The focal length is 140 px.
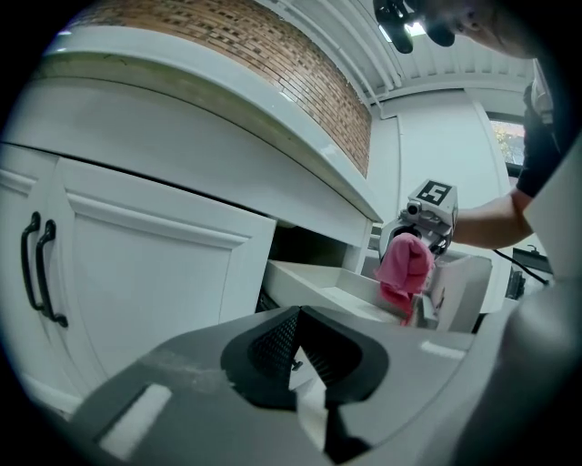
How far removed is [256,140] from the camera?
15.0cm

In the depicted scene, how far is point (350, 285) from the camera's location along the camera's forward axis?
1.140ft

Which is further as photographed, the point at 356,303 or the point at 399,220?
the point at 356,303

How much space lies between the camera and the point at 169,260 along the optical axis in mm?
113

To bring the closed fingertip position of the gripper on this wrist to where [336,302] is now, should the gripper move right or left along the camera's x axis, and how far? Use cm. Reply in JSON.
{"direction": "right", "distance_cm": 3.5}

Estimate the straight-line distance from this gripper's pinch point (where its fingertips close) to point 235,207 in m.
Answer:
0.119

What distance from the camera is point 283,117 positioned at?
0.126 m

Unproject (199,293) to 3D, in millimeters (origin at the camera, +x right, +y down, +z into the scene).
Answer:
(-111, 69, 136)

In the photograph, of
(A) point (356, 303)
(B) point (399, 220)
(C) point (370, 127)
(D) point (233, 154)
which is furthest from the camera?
(C) point (370, 127)

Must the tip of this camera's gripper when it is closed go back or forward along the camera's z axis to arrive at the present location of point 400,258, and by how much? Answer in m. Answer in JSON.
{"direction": "forward", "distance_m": 0.036}

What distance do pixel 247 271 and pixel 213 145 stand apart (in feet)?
0.520

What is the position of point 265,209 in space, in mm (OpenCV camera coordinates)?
(-36, -33, 176)

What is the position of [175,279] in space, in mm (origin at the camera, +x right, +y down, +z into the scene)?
(-128, 49, 118)

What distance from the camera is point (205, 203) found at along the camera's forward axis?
0.127m

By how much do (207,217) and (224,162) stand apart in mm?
64

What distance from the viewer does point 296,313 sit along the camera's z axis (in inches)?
3.74

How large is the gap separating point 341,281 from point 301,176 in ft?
1.000

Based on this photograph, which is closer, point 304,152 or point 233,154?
point 233,154

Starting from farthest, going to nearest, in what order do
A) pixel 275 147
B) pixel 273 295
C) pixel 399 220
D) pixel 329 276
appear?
pixel 329 276
pixel 399 220
pixel 273 295
pixel 275 147

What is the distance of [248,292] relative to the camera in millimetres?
180

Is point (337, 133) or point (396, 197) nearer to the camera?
point (337, 133)

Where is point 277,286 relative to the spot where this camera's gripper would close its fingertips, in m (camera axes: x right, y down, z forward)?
(-0.031, 0.021, 0.082)

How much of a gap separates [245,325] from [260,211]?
5.25 inches

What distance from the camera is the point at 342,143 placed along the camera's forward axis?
0.999 m

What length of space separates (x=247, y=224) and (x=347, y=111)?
5.101 ft

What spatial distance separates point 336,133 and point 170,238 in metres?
1.256

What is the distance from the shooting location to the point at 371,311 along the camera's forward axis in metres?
0.254
